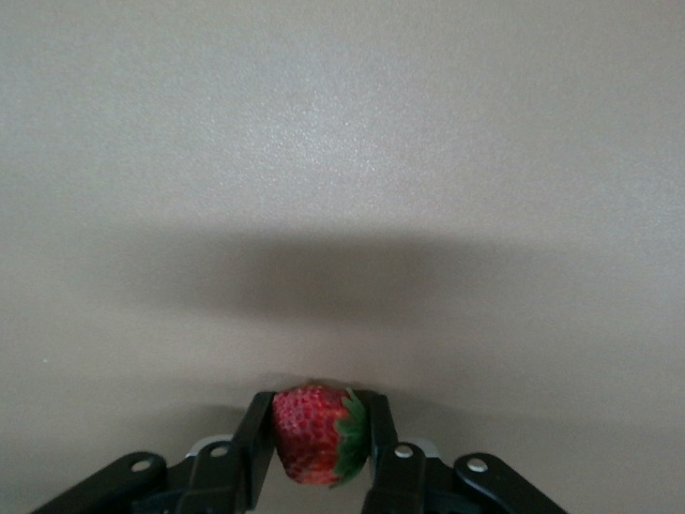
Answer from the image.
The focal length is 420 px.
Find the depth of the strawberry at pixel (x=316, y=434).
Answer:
Somewhere near 0.132 meters.
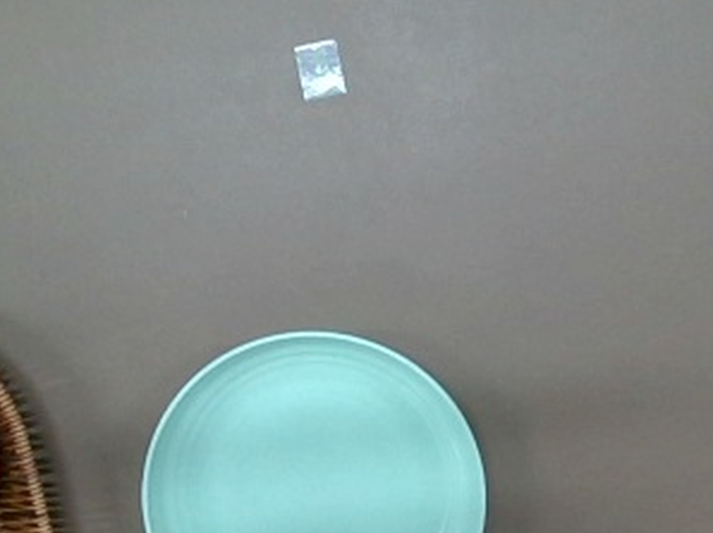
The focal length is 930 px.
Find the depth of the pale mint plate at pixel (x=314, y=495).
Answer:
Somewhere near 0.542 meters.
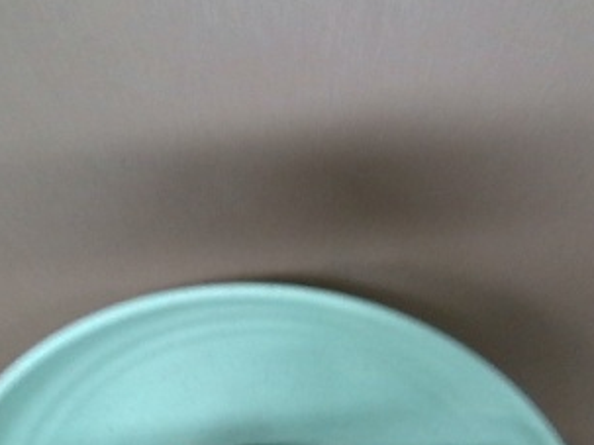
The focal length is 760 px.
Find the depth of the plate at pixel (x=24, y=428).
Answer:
Somewhere near 0.221 meters.
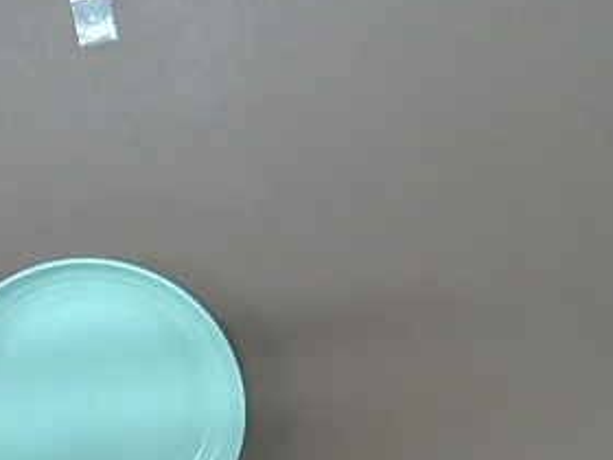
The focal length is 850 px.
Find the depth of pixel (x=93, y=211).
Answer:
Somewhere near 0.524 meters.
